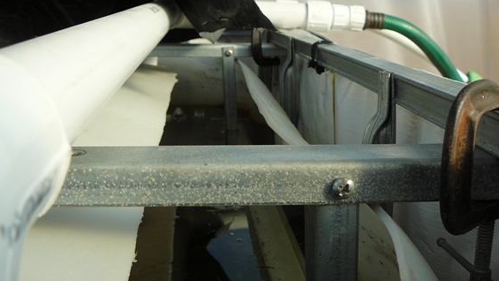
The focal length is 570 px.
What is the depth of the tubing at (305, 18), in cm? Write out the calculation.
Edges: (261, 12), (366, 12)
True size ≈ 19.5 cm
Size in pixels = 366 - 261 = 105 px
Depth = focal length × true size / size in pixels = 570 × 19.5 / 105 = 105.9 cm
